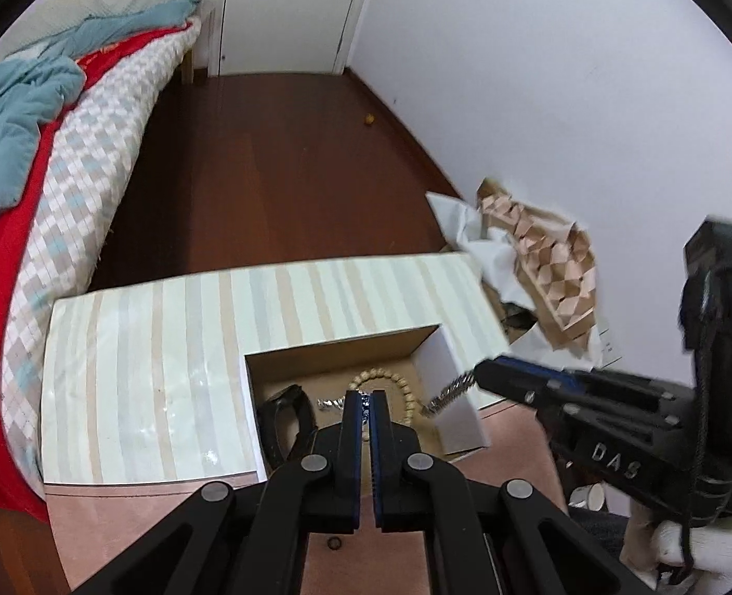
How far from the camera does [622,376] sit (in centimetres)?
14.5

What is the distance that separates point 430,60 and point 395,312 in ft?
4.464

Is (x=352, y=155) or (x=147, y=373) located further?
(x=352, y=155)

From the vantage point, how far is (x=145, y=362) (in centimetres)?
25.6

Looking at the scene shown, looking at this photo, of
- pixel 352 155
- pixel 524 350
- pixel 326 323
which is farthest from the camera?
pixel 352 155

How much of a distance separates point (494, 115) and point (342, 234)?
0.692 meters

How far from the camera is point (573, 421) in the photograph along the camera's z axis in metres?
0.095

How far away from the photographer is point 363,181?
121.9 centimetres

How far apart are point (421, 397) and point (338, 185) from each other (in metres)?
1.016

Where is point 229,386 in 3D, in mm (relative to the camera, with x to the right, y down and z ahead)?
(-129, 83, 273)

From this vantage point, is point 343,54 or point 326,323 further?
point 343,54

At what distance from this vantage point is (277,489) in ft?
0.206

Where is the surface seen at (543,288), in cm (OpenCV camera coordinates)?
(48.3, -3.0, 77.6)

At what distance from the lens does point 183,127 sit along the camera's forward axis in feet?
3.856

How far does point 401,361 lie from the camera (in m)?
0.332

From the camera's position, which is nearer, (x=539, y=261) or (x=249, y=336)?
(x=249, y=336)

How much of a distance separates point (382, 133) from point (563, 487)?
5.605 feet

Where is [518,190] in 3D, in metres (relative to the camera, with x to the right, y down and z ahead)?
(0.501, -0.360, 0.929)

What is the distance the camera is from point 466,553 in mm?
44

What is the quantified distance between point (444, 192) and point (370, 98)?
35.90 inches

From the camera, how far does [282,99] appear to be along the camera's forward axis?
149.2 cm

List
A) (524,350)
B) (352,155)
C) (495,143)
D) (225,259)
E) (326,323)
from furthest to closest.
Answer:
(352,155)
(495,143)
(225,259)
(524,350)
(326,323)

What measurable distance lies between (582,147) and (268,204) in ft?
3.283
